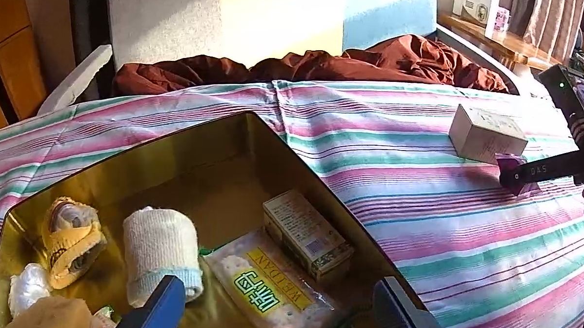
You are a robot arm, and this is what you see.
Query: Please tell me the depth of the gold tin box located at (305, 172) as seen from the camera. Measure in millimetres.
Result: 222
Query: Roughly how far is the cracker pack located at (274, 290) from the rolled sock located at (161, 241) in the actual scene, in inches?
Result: 3
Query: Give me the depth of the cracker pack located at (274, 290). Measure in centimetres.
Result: 18
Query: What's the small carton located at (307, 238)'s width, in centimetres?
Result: 3
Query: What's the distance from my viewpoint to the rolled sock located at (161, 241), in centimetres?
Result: 19
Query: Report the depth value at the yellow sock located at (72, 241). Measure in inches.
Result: 8
